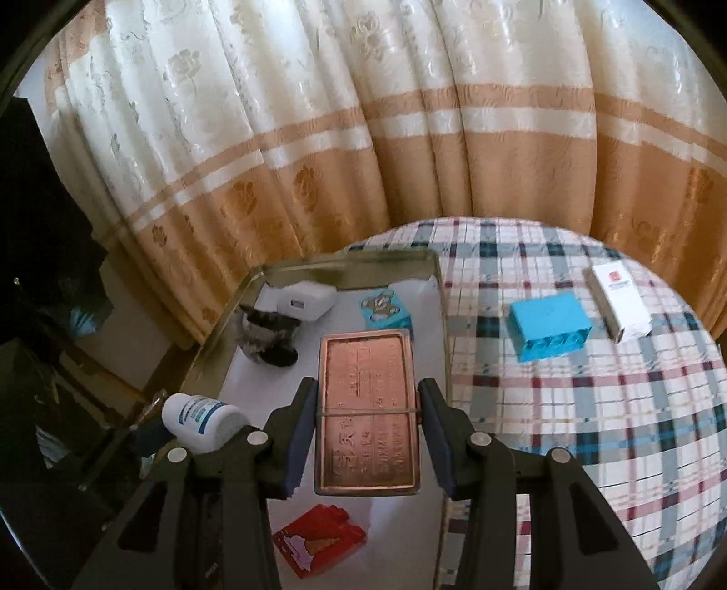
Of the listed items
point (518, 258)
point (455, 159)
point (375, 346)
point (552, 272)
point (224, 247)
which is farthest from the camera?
point (224, 247)

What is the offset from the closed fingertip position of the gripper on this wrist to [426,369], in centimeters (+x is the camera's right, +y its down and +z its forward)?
(4.4, 0.7, 7.6)

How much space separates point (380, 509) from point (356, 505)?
0.01 meters

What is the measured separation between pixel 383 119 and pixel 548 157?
23.3 cm

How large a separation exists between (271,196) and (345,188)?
18.5 centimetres

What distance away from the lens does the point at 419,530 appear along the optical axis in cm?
12.6

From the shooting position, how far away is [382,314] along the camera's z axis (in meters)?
0.21

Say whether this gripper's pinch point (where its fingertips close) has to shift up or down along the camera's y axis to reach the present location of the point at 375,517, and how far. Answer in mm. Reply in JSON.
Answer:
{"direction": "down", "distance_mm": 90}

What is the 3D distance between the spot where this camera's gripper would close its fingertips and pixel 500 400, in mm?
112

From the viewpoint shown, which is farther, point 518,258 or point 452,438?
point 518,258

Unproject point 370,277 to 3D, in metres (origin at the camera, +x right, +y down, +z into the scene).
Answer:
(0.003, -0.035, 0.279)

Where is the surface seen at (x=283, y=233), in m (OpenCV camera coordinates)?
(-0.192, -0.183, 0.610)

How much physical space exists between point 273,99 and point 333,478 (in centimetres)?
47.6

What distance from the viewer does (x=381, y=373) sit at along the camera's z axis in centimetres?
11.5

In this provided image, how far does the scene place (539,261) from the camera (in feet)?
0.84

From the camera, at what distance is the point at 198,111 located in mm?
361

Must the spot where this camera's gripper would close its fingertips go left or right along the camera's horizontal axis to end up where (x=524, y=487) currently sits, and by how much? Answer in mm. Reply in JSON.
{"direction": "right", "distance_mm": 46}

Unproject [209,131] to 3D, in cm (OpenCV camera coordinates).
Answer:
(-30.8, -35.5, 39.7)

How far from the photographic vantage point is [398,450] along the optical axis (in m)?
0.10

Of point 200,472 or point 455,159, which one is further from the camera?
point 455,159

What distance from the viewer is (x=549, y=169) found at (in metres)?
0.28

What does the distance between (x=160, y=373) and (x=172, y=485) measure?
1.50m

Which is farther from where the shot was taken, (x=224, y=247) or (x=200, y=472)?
(x=224, y=247)

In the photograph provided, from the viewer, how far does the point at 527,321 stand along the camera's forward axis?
184mm

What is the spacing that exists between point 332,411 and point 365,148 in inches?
14.59

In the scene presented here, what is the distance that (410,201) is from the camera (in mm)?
411

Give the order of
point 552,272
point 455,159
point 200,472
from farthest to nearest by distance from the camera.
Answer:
point 455,159 → point 552,272 → point 200,472
